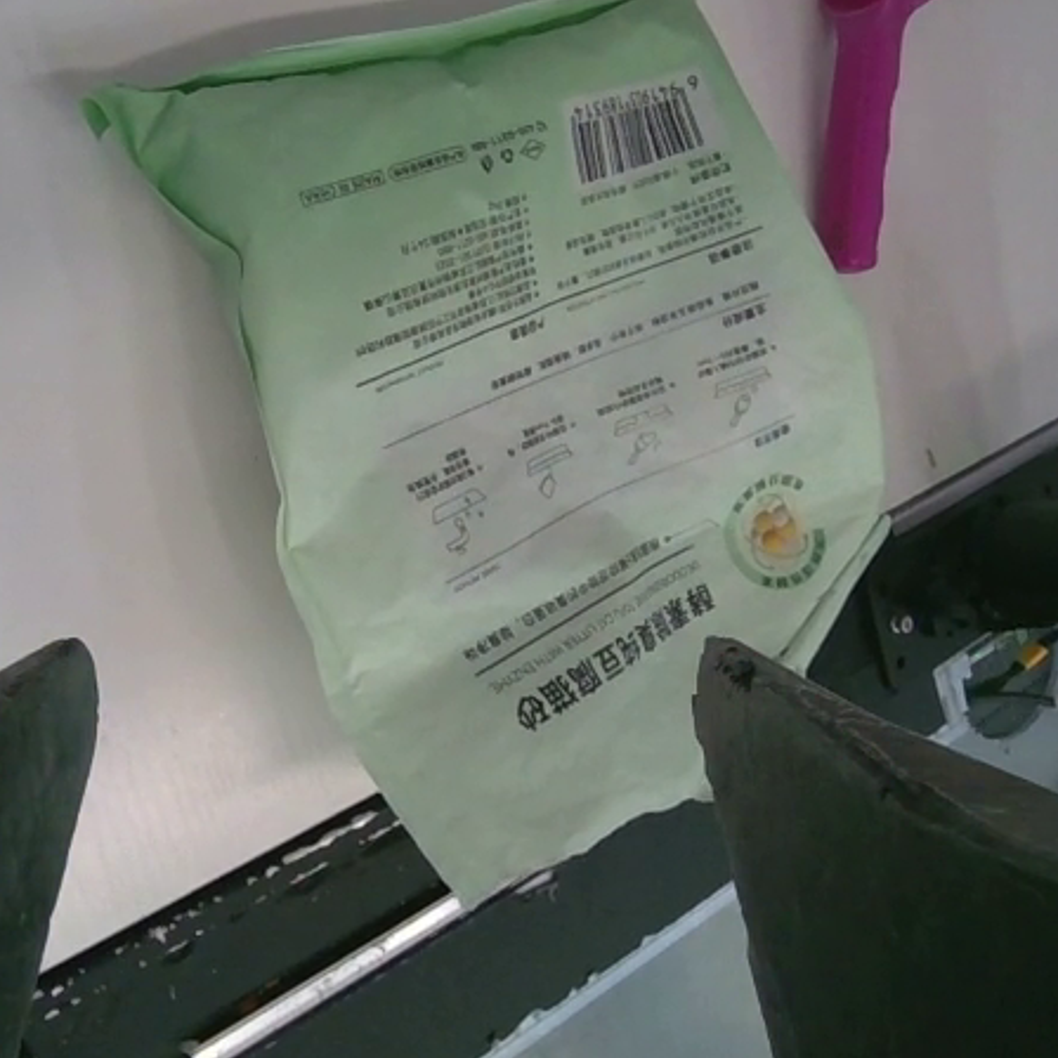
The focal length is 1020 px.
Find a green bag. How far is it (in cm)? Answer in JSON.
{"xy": [485, 204], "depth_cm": 35.0}
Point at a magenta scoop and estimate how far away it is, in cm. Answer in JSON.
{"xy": [853, 154], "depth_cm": 46.0}
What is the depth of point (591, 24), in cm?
38.0
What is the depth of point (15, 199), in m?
0.32
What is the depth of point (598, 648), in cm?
36.8
